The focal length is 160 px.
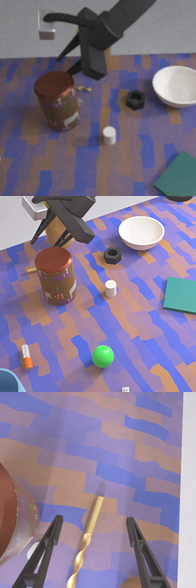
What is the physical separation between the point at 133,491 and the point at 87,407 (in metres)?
0.129

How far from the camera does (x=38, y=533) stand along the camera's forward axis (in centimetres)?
16.7

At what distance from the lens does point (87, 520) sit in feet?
0.601

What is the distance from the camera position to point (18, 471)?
175 mm

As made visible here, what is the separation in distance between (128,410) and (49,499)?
169 mm

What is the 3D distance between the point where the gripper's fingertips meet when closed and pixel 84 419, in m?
0.148

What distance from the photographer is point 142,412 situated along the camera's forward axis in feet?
0.774

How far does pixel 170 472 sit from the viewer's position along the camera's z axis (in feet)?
0.745

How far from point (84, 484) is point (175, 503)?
12.9 centimetres

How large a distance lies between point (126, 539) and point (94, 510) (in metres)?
0.054

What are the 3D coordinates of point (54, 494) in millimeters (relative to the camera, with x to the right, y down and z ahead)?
(-49, 4, 180)

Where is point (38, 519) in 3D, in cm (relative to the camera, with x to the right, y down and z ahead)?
(-6.0, 3.0, 15.9)

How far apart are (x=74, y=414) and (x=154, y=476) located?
13.6cm

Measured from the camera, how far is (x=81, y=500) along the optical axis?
18.6cm

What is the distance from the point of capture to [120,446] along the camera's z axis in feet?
0.704

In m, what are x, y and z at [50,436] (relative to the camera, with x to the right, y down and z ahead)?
(-0.058, -0.066, 0.193)

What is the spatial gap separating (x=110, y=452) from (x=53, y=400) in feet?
0.328

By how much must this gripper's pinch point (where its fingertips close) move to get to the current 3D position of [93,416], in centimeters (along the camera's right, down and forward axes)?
(-0.3, -12.1, 9.6)

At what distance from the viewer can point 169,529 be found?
208 mm

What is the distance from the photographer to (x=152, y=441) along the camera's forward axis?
0.230 metres
